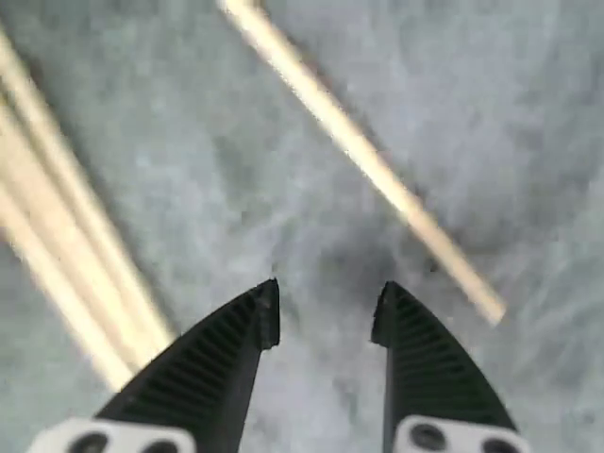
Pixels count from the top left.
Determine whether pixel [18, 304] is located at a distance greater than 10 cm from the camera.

yes

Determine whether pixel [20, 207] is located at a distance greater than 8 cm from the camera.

yes

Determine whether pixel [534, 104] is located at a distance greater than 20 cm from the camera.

no

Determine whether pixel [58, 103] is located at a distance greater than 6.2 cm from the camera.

yes

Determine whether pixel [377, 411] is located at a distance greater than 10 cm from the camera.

yes

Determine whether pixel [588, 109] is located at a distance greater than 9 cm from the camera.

yes

